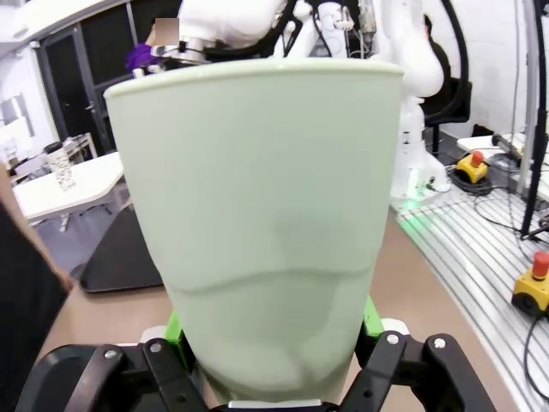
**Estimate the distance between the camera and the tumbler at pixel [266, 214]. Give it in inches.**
2.7 inches

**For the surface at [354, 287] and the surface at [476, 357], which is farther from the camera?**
The surface at [476, 357]

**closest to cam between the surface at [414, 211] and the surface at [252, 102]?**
The surface at [252, 102]

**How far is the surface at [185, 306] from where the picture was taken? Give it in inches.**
3.4 inches

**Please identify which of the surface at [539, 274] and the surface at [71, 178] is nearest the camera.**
The surface at [539, 274]

